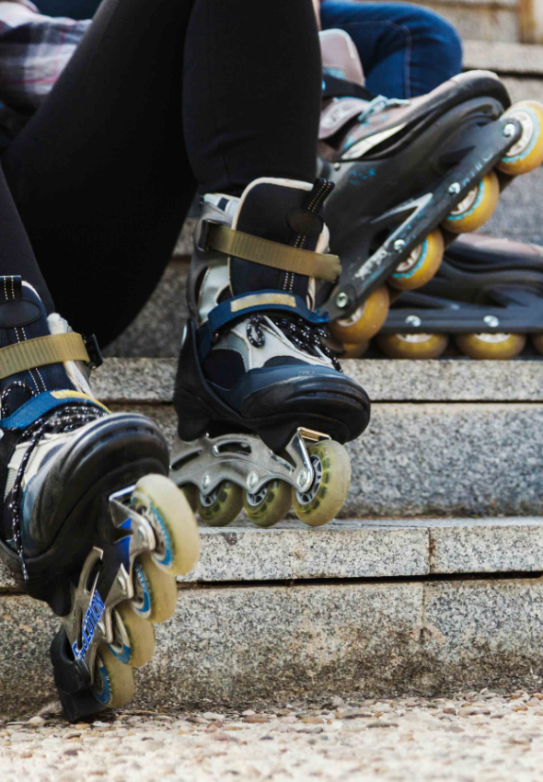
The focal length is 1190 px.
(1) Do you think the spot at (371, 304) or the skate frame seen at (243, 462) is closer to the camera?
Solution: skate frame seen at (243, 462)
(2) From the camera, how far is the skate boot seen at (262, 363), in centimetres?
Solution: 102.0
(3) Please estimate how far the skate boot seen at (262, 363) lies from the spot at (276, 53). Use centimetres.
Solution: 27.3
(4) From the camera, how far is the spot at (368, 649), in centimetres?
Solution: 104.0
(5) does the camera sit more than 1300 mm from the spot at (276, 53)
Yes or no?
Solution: No
